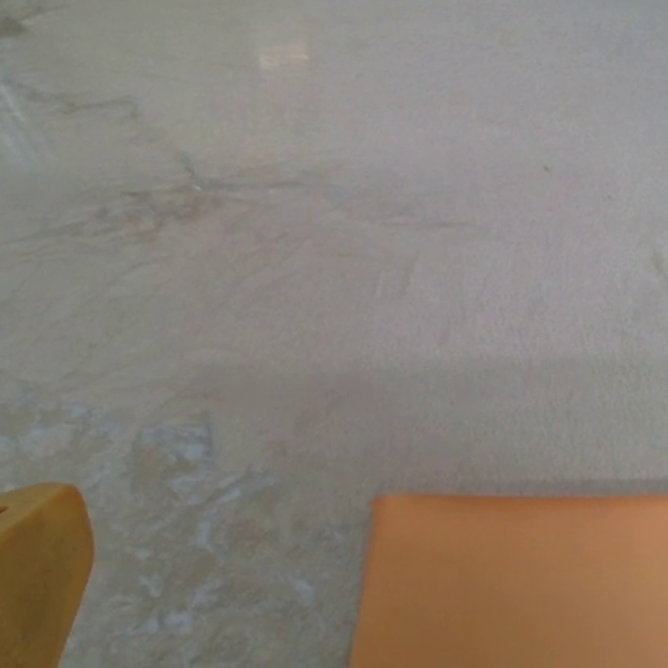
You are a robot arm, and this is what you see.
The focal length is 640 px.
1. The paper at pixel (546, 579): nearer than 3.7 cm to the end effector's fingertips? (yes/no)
no
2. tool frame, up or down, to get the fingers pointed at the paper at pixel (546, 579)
down
